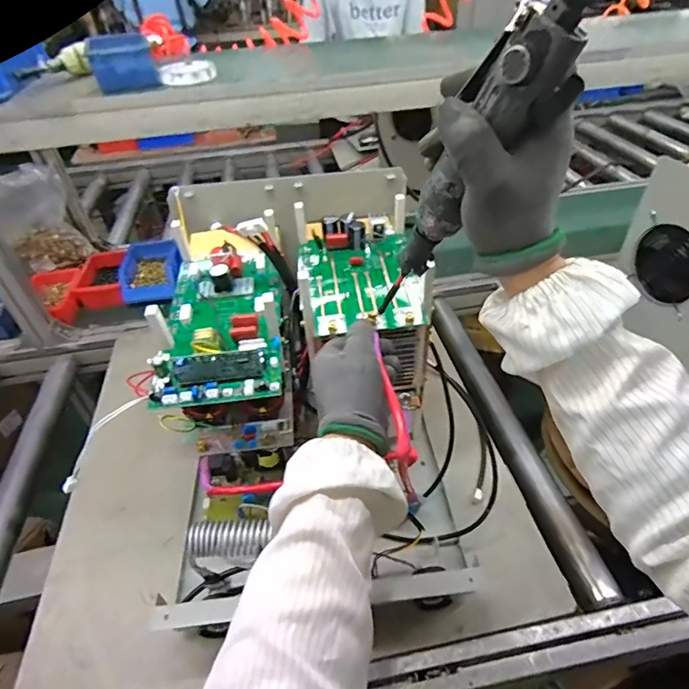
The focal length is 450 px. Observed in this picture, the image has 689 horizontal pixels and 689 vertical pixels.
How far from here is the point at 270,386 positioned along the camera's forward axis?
1.389 ft

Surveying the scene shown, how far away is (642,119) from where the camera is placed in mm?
1698

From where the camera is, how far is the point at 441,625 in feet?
1.581

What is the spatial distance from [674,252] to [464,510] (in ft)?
1.480

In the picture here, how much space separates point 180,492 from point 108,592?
129 mm

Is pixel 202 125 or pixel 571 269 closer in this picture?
pixel 571 269

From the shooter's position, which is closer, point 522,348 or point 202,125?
point 522,348

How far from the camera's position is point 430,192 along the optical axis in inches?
12.53

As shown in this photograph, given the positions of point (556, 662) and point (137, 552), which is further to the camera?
point (137, 552)

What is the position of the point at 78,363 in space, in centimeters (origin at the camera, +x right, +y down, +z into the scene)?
(-51.5, 3.7, 87.3)

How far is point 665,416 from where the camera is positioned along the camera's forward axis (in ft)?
0.908

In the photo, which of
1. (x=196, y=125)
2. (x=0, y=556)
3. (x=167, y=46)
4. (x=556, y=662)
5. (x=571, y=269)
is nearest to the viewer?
(x=571, y=269)

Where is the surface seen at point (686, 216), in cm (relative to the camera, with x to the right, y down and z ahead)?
(44.0, -16.5, 57.8)

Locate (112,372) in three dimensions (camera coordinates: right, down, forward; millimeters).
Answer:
(-398, 47, 770)

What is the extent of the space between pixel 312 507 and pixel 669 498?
0.741ft

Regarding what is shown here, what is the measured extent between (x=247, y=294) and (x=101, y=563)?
36.2 cm

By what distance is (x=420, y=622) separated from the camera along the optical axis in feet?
1.580

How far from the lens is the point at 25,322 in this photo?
79.6 centimetres

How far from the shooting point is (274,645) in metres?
0.258

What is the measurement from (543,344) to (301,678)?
245mm

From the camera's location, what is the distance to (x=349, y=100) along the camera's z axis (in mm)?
698

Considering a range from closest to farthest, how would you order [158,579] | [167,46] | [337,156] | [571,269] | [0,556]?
[571,269]
[158,579]
[0,556]
[167,46]
[337,156]

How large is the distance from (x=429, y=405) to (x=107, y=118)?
0.637 meters
